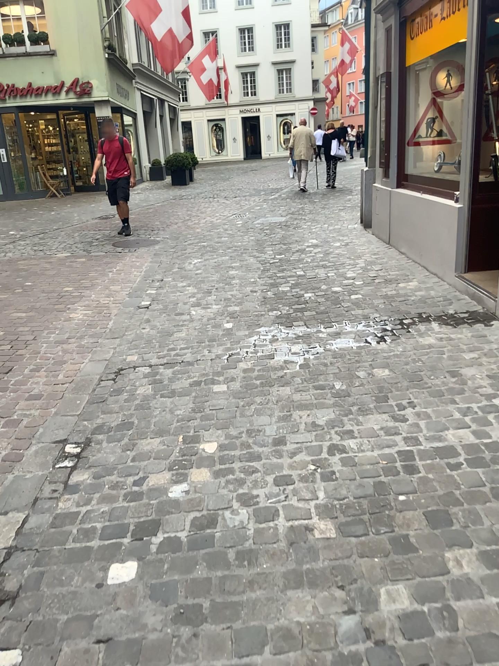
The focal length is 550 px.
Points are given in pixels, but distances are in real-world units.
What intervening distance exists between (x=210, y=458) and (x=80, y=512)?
594mm

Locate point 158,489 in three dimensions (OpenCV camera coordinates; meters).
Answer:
(-0.37, 0.68, 2.30)

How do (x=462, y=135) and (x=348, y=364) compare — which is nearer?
(x=348, y=364)

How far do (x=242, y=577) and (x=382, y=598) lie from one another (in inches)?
17.5

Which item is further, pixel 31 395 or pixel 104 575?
pixel 31 395

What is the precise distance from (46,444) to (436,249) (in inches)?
143

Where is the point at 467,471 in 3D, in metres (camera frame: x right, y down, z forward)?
(0.88, 0.58, 2.21)

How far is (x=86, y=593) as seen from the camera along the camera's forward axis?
180 centimetres

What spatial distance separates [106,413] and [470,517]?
189 centimetres

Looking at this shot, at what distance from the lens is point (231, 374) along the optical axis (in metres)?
3.34

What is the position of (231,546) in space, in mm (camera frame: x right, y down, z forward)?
(-60, 772, 1933)

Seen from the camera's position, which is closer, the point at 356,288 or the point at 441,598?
the point at 441,598

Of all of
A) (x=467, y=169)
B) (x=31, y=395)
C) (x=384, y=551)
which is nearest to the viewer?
(x=384, y=551)

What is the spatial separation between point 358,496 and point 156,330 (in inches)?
97.2

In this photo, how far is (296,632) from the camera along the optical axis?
1.57 meters

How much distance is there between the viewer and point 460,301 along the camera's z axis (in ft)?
13.9

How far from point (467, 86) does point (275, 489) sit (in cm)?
347

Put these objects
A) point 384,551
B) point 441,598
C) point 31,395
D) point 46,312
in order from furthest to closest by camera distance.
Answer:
point 46,312 > point 31,395 > point 384,551 > point 441,598

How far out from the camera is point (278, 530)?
1984mm

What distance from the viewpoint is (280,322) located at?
4.15 meters

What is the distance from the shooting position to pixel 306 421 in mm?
2713

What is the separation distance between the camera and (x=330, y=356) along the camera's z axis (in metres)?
3.44

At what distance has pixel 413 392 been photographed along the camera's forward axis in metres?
2.87
